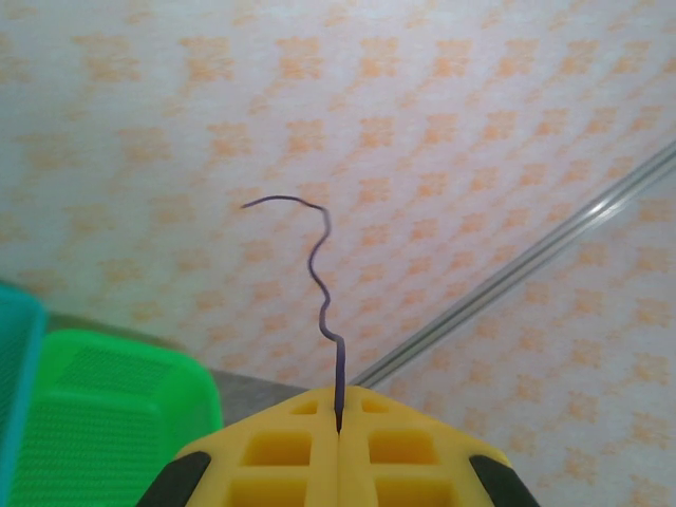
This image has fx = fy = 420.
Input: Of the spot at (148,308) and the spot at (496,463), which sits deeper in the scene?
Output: spot at (148,308)
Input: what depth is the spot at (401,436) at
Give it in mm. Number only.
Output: 71
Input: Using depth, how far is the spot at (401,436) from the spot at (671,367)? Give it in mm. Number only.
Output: 796
